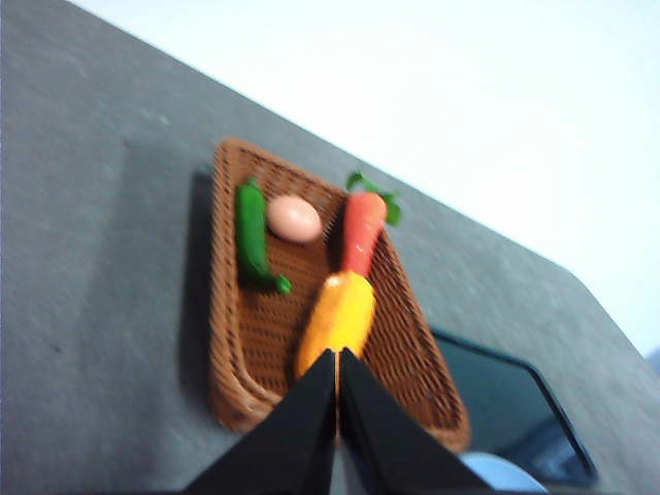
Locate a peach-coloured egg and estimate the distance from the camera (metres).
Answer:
(295, 220), 0.449 metres

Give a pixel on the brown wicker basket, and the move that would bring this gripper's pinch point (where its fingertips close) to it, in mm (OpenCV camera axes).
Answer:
(232,339), offset (-59, 21, 136)

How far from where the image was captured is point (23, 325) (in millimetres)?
265

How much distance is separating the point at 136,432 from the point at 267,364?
0.10 meters

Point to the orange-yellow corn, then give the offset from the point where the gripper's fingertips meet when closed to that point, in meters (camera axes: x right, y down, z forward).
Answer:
(339, 319), offset (0.001, 0.023, 0.222)

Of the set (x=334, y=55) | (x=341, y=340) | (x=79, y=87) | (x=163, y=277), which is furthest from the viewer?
(x=334, y=55)

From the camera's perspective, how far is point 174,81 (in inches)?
24.33

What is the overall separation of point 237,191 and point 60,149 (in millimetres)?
147

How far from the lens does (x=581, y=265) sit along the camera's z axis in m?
1.19

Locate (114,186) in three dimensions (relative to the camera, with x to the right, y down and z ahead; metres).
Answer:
(-0.188, -0.052, 0.398)

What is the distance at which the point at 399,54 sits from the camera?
75.9 cm

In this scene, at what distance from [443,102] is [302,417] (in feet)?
2.70

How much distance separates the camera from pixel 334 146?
82.0 cm

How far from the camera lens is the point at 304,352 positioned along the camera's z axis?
32.5 centimetres

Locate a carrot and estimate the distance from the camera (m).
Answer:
(360, 230), 0.468 m

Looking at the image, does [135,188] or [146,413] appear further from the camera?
[135,188]

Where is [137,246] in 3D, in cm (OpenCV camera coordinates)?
(-15.4, -0.1, 36.2)

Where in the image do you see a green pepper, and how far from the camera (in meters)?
[253, 236], 0.394 meters

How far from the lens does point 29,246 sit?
30.4 cm

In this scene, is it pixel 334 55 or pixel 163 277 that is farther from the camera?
pixel 334 55

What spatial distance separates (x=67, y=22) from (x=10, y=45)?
0.13 meters

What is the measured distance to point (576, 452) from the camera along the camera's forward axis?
20.76 inches
